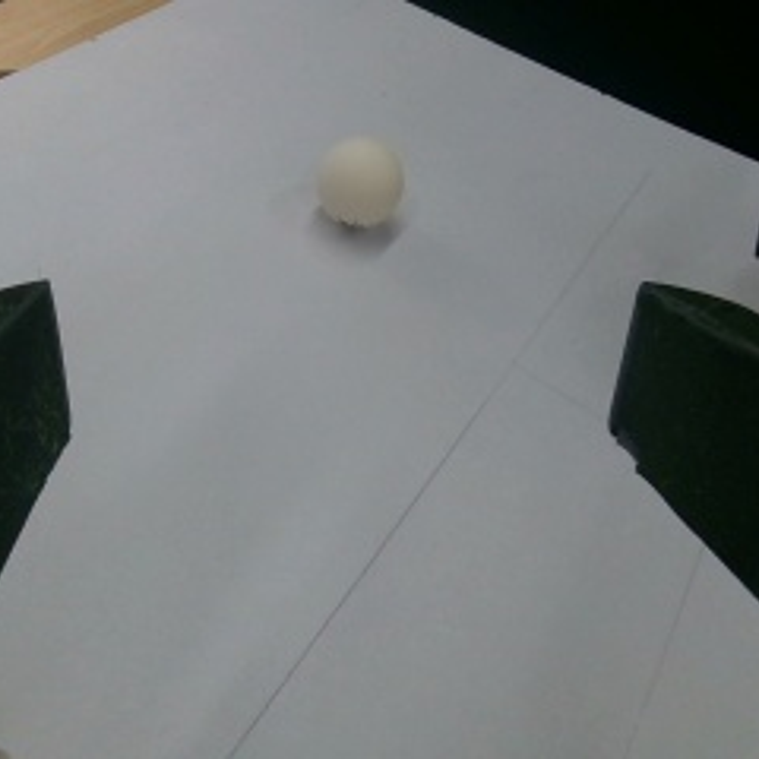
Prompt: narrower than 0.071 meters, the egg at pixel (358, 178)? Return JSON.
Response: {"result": true}

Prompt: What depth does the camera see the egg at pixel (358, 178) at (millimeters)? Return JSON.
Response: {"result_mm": 298}

